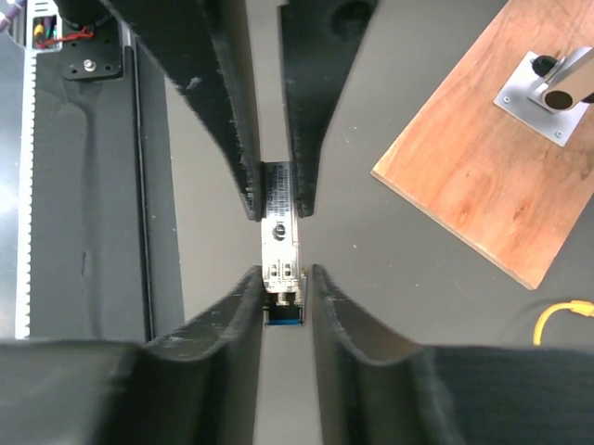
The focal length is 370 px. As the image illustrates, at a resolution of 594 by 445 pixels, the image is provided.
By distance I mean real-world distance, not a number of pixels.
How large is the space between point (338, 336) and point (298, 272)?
0.051 m

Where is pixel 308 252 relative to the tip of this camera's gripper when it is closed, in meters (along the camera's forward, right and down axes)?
(0.254, 0.017, 0.010)

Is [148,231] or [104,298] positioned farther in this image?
[148,231]

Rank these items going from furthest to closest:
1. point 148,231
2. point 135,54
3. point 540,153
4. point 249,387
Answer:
point 135,54
point 540,153
point 148,231
point 249,387

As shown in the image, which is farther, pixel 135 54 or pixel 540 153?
pixel 135 54

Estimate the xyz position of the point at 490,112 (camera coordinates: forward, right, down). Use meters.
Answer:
(0.446, 0.240, -0.140)

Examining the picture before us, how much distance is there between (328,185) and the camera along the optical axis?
1.393 ft

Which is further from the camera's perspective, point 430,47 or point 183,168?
point 430,47

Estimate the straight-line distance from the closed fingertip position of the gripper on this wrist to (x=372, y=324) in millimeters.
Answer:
64

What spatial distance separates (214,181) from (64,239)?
17.4 centimetres

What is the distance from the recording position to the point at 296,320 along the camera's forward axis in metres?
0.129

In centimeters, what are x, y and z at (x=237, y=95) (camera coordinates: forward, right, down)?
(8.8, -1.4, -3.2)

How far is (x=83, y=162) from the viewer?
16.43 inches

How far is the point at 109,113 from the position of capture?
436 mm

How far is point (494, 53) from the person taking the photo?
470 millimetres

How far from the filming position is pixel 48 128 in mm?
427

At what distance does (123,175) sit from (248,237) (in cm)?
16.2

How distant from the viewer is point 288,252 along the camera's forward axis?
0.131 meters

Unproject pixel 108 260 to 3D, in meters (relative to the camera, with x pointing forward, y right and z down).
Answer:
(0.390, -0.204, 0.037)

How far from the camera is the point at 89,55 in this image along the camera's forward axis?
1.475ft

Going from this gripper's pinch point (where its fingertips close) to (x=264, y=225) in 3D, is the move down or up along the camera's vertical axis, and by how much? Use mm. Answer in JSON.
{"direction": "up", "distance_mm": 20}

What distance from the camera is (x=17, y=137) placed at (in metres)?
0.423

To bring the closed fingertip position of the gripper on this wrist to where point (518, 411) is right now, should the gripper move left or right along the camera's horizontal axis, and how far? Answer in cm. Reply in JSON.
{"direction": "right", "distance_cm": 2.3}

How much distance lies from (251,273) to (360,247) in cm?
28.9

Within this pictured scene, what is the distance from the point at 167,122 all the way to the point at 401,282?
0.334 meters

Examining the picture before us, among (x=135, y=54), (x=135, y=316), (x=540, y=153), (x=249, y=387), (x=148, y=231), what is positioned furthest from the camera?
(x=135, y=54)
